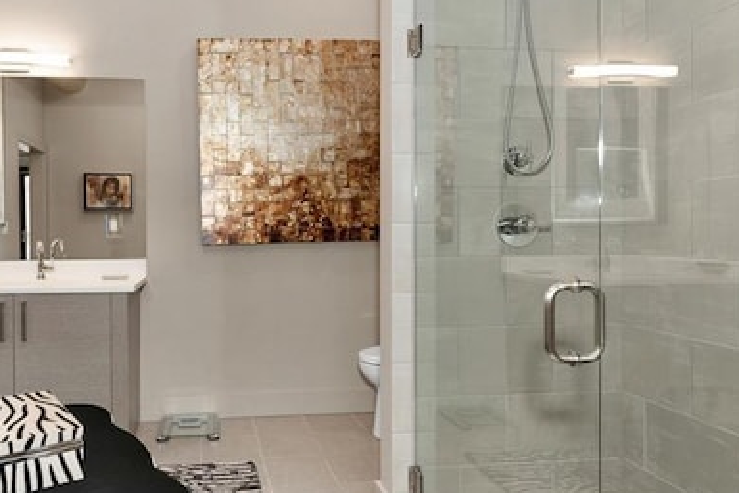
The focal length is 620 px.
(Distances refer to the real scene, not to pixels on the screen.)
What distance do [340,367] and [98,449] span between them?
2075 millimetres

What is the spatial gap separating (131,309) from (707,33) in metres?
2.59

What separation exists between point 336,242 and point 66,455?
2263 millimetres

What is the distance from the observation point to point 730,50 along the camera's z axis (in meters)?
1.59

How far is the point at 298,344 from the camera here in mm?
3596

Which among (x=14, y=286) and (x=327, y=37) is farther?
(x=327, y=37)

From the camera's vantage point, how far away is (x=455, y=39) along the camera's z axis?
6.41ft

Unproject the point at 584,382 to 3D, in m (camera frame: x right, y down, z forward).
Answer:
(0.48, 0.31, 1.51)

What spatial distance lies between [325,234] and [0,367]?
71.4 inches

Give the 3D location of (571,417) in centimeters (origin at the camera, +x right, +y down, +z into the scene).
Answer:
(45, 39, 154)

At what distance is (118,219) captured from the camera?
3.28m

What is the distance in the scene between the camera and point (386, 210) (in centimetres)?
228

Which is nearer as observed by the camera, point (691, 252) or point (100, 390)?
point (691, 252)

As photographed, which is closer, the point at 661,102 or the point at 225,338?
the point at 661,102

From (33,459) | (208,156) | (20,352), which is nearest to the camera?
(33,459)

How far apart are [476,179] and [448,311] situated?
44 centimetres

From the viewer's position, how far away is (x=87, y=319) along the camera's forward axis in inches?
110

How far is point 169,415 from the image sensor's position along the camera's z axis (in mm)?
3371

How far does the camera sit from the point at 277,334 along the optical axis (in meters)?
3.56

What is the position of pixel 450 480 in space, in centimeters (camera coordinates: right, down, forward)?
(24, 72, 201)

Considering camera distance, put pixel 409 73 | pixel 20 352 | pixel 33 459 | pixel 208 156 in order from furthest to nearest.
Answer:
pixel 208 156 → pixel 20 352 → pixel 409 73 → pixel 33 459

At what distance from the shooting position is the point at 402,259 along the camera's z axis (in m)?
2.23

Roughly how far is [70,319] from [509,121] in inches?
86.2
